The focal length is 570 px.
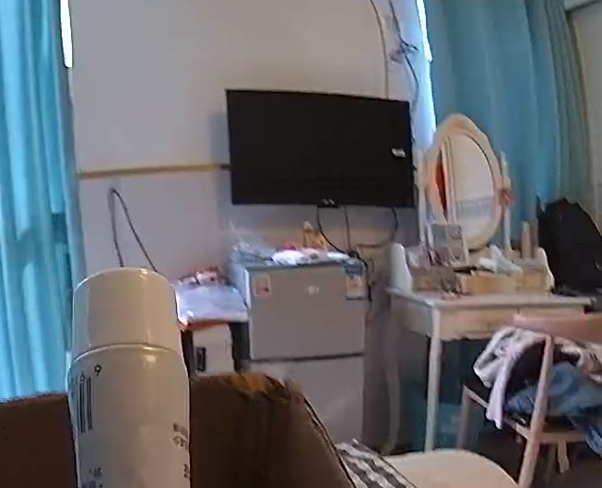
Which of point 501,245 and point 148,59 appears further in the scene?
point 501,245

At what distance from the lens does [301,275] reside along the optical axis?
1793 mm

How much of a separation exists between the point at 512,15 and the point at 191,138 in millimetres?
1596

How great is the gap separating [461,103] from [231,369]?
4.810 feet

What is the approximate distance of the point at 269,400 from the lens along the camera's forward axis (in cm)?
31.0

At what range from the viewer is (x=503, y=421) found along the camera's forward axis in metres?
1.550

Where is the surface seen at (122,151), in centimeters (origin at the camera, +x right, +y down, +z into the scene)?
(-62.7, -35.3, 200.2)

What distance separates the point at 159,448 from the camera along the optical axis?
0.252ft

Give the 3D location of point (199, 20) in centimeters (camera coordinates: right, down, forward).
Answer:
(-32.9, -87.4, 207.2)

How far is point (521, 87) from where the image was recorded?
2377mm

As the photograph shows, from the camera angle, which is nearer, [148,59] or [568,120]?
[148,59]

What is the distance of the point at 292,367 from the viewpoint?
1.781 meters

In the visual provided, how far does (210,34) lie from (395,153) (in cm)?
81.9

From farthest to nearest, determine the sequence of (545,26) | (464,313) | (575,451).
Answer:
(545,26), (575,451), (464,313)

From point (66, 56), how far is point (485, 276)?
67.87 inches

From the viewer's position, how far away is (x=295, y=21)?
2.165 meters

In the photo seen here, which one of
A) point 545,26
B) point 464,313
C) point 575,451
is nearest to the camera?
point 464,313

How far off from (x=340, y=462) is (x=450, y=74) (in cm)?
229.2

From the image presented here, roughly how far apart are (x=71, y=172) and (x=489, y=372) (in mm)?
1567

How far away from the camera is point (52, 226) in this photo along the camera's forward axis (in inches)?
78.47

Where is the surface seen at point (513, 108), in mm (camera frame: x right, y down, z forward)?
(956, -633, 2367)

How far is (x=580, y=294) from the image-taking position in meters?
2.166

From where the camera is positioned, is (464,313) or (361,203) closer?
(464,313)
